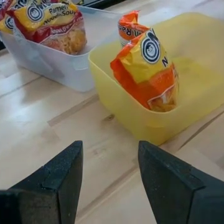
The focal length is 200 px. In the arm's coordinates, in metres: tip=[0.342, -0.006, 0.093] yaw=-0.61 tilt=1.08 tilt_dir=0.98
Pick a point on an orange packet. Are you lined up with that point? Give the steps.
Orange packet: pixel (148, 68)
Where the gripper would land, going straight down: (107, 209)
Error right in the picture ≈ 0.041 m
Error up in the picture ≈ 0.092 m
Picture right, in the arm's axes = (cos(yaw), sin(yaw)) = (cos(-0.61), sin(-0.61)) = (0.820, -0.573)
Picture up, in the arm's axes = (-sin(yaw), cos(yaw)) = (0.573, 0.820)
Move = error right × picture right + error up × picture up = 0.041 × (0.820, -0.573) + 0.092 × (0.573, 0.820) = (0.086, 0.052) m
New position = tip + move = (0.342, -0.006) + (0.086, 0.052) = (0.428, 0.046) m
Length of the move = √(0.086² + 0.052²) = 0.100 m
Lined up (within 0.02 m)? 0.100 ≥ 0.02, so no
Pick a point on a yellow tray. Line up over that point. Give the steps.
Yellow tray: pixel (203, 56)
Where the gripper would land, going straight down: (107, 209)
Error right in the picture ≈ 0.156 m
Error up in the picture ≈ 0.210 m
Picture right, in the arm's axes = (cos(yaw), sin(yaw)) = (cos(-0.61), sin(-0.61)) = (0.820, -0.573)
Picture up, in the arm's axes = (-sin(yaw), cos(yaw)) = (0.573, 0.820)
Move = error right × picture right + error up × picture up = 0.156 × (0.820, -0.573) + 0.210 × (0.573, 0.820) = (0.248, 0.083) m
New position = tip + move = (0.342, -0.006) + (0.248, 0.083) = (0.590, 0.077) m
Length of the move = √(0.248² + 0.083²) = 0.262 m
Lined up to begin with (within 0.02 m)? 0.262 ≥ 0.02, so no
